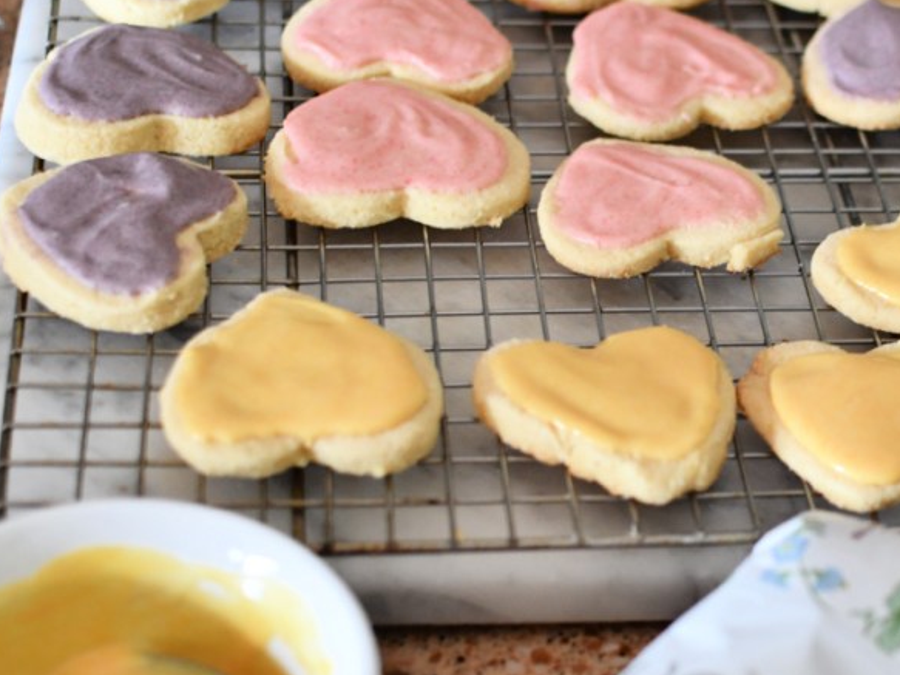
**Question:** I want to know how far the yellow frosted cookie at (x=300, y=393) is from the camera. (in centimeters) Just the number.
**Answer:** 57.3

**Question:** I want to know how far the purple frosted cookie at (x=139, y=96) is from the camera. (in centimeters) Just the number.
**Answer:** 64.6

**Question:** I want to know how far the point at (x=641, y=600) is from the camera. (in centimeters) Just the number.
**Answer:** 57.7

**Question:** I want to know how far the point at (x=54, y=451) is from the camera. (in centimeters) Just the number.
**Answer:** 57.8

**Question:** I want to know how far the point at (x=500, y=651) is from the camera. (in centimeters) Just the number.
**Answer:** 57.3

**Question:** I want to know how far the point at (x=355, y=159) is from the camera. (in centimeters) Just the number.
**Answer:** 64.3

